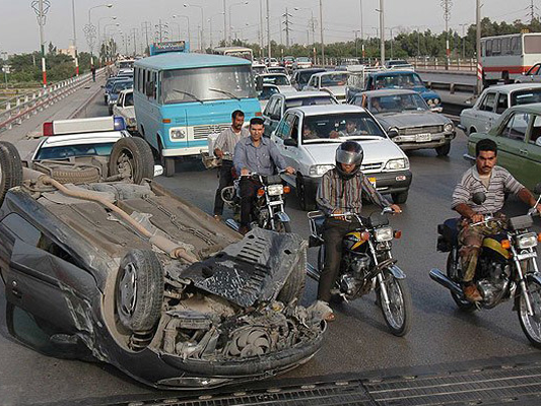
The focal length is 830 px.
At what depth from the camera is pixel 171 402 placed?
226 inches

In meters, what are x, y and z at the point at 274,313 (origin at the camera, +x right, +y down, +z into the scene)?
(0.03, 0.79, 5.95)

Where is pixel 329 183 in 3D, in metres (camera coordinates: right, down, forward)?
(0.54, -0.18, 7.61)

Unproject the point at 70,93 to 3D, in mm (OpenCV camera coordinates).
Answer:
(-13724, -7489, 56836)

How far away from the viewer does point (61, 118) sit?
113ft

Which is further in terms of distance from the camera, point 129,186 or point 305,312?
point 129,186

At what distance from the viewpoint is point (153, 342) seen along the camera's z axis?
5678 mm

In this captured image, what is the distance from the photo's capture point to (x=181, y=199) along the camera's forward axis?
850 centimetres

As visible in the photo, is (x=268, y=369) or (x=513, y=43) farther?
(x=513, y=43)

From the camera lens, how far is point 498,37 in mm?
45312

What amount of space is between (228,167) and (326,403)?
6120mm

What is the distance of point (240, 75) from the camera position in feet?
63.1

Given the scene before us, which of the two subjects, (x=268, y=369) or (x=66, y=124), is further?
(x=66, y=124)

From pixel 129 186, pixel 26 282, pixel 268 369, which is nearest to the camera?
pixel 268 369

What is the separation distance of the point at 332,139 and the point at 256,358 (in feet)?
29.3

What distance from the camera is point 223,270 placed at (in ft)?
20.1

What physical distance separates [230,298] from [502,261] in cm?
239

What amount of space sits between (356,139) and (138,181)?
5645mm

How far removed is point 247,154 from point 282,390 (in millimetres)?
4937

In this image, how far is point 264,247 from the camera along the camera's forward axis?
647cm

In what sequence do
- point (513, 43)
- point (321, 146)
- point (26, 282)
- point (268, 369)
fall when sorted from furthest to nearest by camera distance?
point (513, 43), point (321, 146), point (26, 282), point (268, 369)

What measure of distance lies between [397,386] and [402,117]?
560 inches

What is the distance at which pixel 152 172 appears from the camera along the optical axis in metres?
9.38
